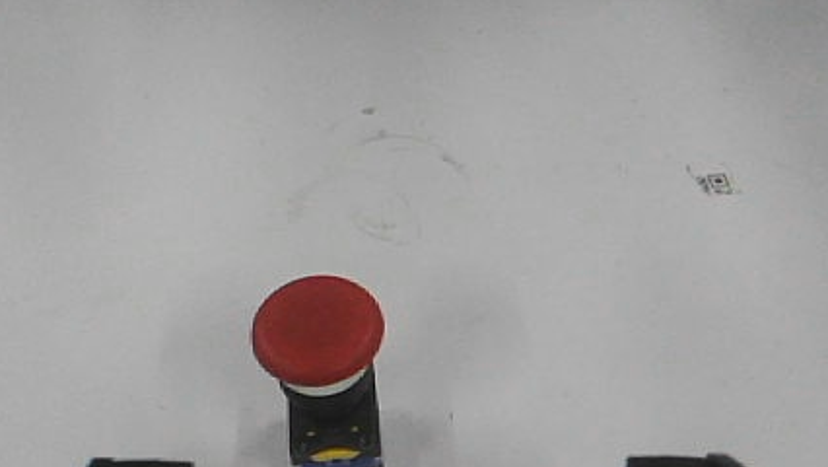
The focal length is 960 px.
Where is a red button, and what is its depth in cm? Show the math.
Position in the image: (319, 329)
Opposite edges: (253, 330), (383, 330)
Apparent size = 383 − 253 = 130 px
Physical size ≈ 3.7 cm
Distance = focal length × physical size ÷ apparent size = 960 × 3.7 ÷ 130 = 27.3 cm
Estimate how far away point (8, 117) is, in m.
0.443
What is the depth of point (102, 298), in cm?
37.4
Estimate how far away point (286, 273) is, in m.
0.381
